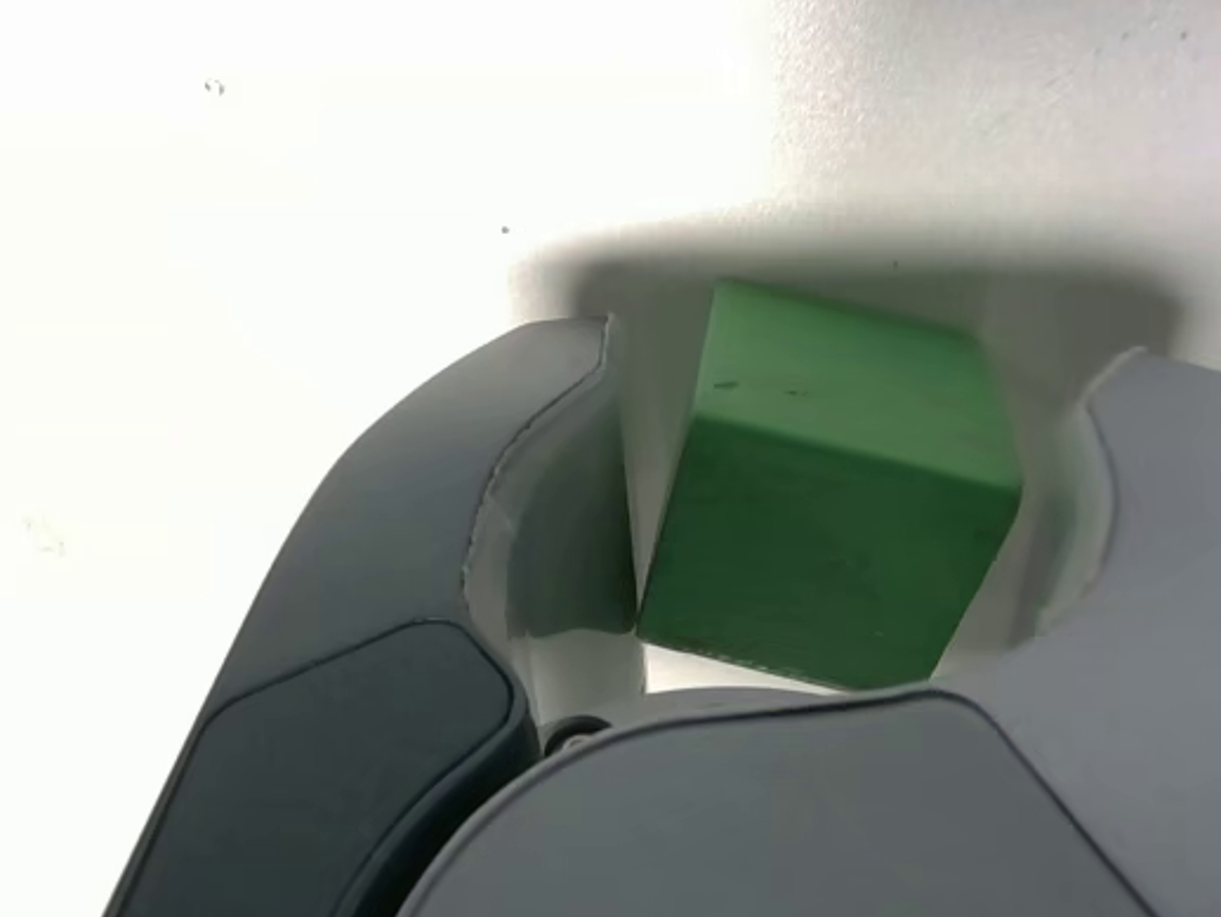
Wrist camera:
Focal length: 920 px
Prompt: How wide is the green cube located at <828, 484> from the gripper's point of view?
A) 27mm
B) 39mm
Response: B

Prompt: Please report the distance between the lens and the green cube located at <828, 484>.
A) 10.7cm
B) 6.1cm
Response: A

